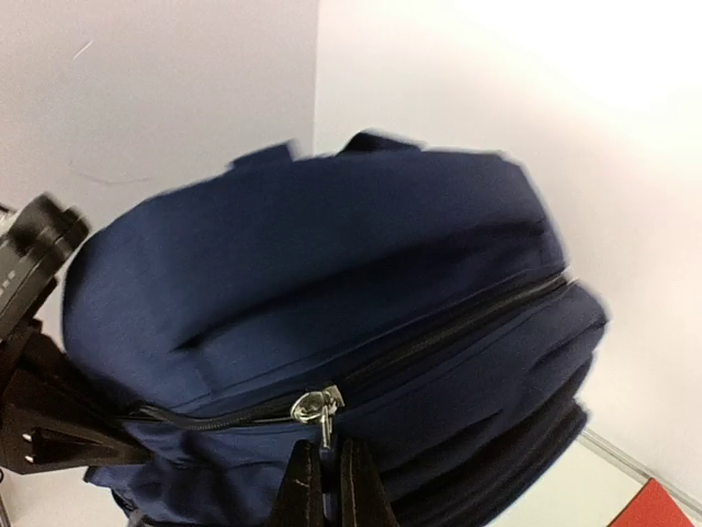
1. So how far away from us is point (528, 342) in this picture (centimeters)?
12.2
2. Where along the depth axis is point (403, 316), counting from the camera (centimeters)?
11.2
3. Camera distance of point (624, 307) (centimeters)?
39.6
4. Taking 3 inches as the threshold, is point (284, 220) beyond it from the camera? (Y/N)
Y
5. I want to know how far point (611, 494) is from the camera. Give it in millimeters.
388
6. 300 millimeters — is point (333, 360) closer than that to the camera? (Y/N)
Y
